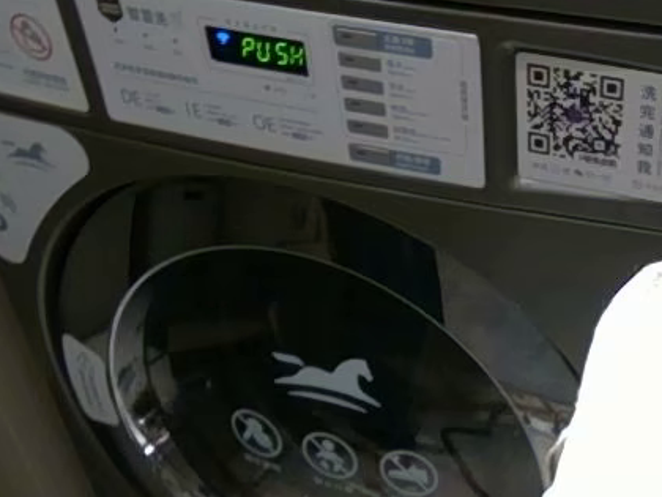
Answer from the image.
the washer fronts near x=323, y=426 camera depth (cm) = 92
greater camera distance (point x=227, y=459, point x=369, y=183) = point x=227, y=459
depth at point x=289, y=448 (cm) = 95
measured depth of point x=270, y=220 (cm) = 80
